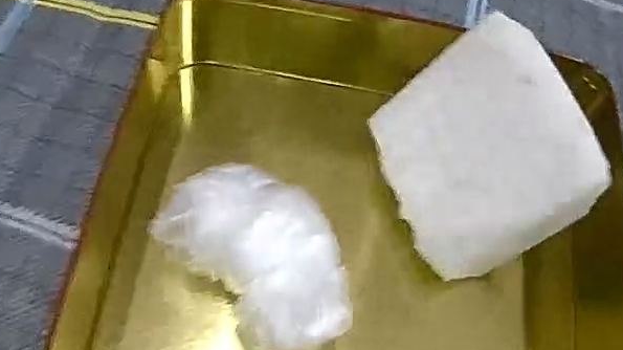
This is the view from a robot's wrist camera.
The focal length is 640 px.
### In relation to the cotton wad, is the white foam block at (491,162) right or left in the image?
A: left B: right
B

### Is the cotton wad small enough across to fit between gripper fingers set to 5 cm?
A: No B: Yes
B

### Should the cotton wad go down or up in the frame in order to reach the white foam block at (491,162)?
A: down B: up
B

